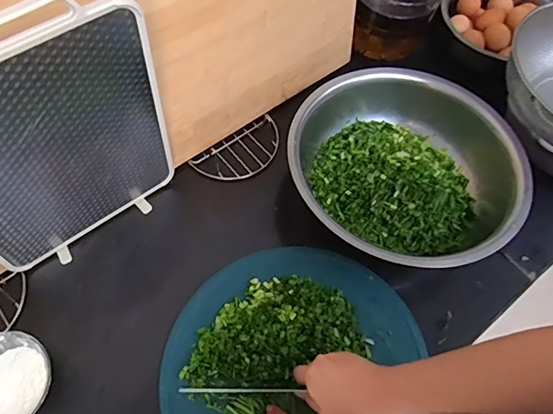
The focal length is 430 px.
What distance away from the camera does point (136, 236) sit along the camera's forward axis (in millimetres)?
692

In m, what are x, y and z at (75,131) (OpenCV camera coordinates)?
(-0.238, -0.089, 0.487)

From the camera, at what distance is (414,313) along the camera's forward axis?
668mm

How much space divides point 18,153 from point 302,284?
1.340ft

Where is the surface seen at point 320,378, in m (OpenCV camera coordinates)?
(0.047, 0.188, 0.491)

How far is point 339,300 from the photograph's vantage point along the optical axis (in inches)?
24.86

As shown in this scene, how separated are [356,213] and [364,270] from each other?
0.288ft

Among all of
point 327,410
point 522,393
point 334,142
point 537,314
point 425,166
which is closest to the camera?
point 522,393

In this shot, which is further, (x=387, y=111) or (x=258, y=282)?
(x=387, y=111)

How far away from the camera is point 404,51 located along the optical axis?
88.9cm

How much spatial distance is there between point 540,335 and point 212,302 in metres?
0.39

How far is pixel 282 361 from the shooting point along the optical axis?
1.881ft

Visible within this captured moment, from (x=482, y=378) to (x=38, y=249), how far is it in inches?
22.79

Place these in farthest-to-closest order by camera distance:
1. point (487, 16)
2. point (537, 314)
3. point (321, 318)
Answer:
point (537, 314) → point (487, 16) → point (321, 318)

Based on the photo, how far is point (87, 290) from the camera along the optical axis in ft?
2.10

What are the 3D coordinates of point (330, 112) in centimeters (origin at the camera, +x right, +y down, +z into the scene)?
(9.8, -17.5, 81.6)

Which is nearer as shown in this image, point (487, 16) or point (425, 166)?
point (425, 166)

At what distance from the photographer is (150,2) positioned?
0.50 metres

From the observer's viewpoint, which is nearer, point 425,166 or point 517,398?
point 517,398

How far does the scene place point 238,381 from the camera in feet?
1.86

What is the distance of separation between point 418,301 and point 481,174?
0.26 meters

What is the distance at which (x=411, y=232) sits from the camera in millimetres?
674

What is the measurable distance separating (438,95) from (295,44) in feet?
0.83
